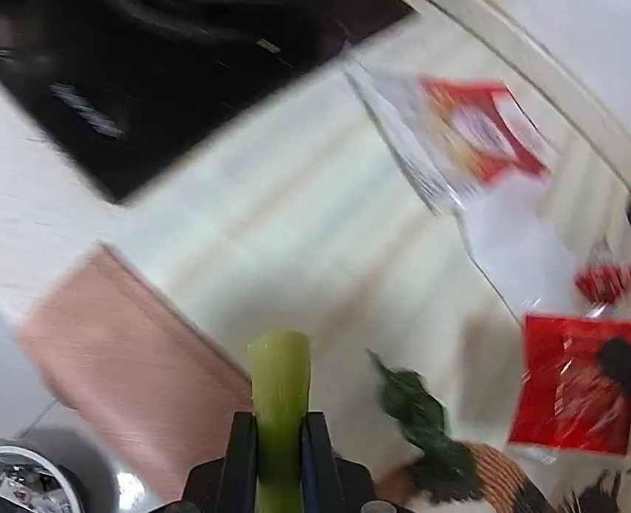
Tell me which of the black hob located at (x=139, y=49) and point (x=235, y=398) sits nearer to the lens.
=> Point (x=235, y=398)
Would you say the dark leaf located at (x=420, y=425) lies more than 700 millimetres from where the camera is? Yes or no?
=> No
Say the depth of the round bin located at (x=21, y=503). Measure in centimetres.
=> Around 62.3 centimetres
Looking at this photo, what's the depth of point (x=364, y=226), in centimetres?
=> Around 33.6 centimetres
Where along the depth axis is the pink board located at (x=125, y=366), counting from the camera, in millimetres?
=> Around 246 millimetres
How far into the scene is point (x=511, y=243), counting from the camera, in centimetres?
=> Around 37.8 centimetres
